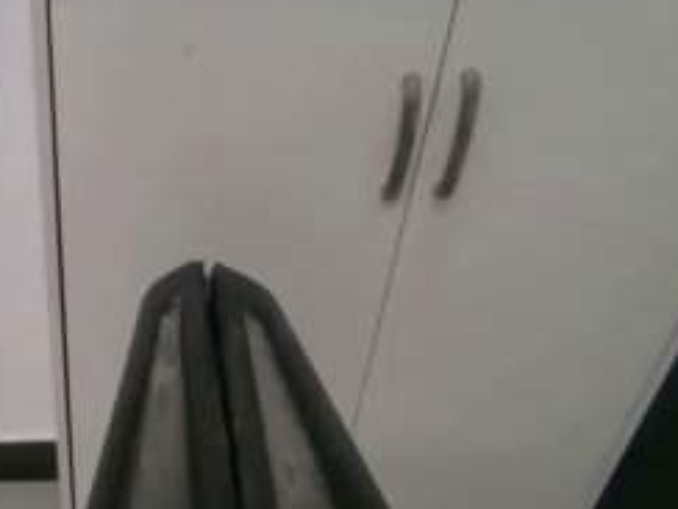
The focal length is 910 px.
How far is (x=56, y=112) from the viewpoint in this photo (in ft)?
1.909

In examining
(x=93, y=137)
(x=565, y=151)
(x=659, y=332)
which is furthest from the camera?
(x=659, y=332)

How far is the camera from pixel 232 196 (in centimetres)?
65.9

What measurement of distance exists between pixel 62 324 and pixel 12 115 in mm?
318

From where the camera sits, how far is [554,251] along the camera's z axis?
76.9 cm

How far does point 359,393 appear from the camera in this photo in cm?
81.7

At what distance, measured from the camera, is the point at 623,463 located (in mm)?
1220

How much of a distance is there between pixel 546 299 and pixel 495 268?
60mm

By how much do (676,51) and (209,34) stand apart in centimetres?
31.4

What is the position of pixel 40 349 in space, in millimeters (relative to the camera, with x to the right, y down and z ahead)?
(-366, 114, 1080)

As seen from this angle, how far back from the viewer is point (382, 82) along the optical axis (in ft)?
2.089

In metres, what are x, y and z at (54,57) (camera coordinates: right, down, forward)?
(-0.174, -0.122, 0.550)

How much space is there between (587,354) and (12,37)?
1.938 feet

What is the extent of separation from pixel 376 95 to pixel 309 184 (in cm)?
7.7

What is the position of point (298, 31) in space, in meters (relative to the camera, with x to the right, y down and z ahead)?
(-0.028, -0.140, 0.600)

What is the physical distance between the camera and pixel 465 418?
0.869m

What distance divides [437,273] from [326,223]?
10.9 cm

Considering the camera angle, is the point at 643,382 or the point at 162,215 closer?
the point at 162,215

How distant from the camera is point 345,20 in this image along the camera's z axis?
604mm

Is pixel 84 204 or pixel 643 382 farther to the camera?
pixel 643 382

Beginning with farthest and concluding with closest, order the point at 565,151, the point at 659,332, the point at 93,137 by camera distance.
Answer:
the point at 659,332, the point at 565,151, the point at 93,137

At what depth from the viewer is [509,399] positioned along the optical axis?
86.5 cm
